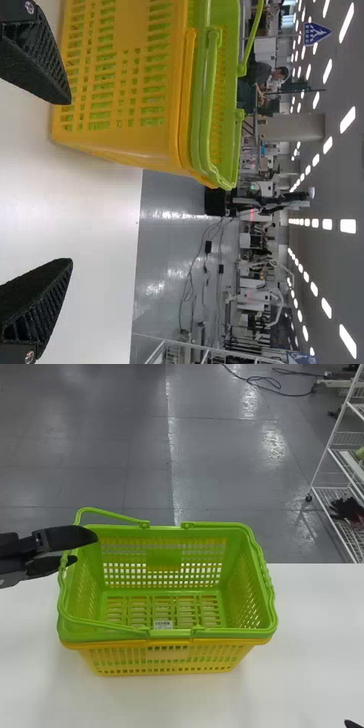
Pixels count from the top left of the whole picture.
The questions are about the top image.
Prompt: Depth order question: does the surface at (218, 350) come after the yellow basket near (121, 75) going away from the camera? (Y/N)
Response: Y

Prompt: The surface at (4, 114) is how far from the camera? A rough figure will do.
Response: 33 cm

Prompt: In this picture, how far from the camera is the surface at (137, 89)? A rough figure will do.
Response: 33 cm

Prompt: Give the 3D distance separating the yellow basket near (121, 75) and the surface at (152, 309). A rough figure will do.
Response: 267 cm

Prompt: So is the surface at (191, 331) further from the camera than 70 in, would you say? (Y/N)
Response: Y

